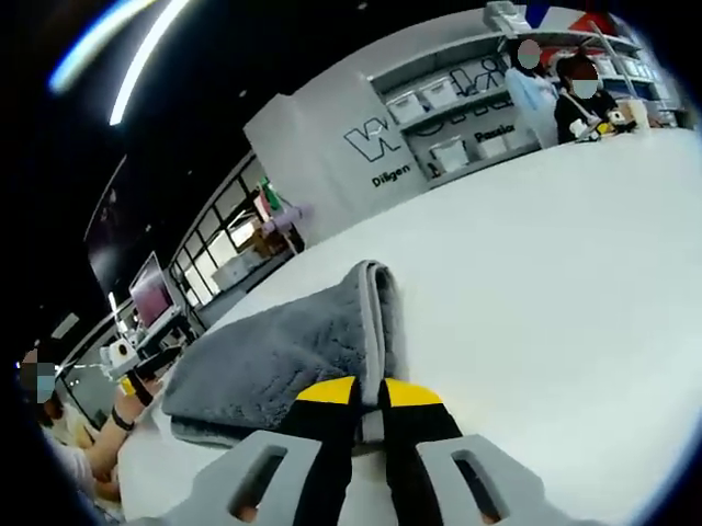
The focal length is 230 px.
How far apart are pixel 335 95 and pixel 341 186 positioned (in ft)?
3.892

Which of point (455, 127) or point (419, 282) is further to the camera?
point (455, 127)

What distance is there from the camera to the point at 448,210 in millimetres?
460

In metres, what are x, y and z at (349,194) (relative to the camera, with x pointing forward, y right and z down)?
(2.667, -0.195, -0.961)

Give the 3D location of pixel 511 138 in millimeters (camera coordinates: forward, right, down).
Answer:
(1497, 1297, -1210)

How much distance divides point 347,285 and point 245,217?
4.413m

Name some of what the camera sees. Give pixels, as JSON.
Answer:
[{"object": "towel", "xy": [285, 355]}]

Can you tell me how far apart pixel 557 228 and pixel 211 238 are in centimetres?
555.2

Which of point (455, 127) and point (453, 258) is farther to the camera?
point (455, 127)

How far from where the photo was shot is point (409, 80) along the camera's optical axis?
5.863 ft

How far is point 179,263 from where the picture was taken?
485.9cm

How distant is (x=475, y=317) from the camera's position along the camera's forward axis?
0.151 meters

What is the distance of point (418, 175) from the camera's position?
240.2 cm

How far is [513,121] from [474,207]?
2501mm

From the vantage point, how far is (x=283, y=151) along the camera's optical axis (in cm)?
245.3

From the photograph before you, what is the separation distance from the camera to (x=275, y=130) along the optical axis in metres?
2.342

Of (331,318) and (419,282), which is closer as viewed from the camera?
(331,318)

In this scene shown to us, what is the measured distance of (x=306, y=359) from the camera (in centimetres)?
15.9
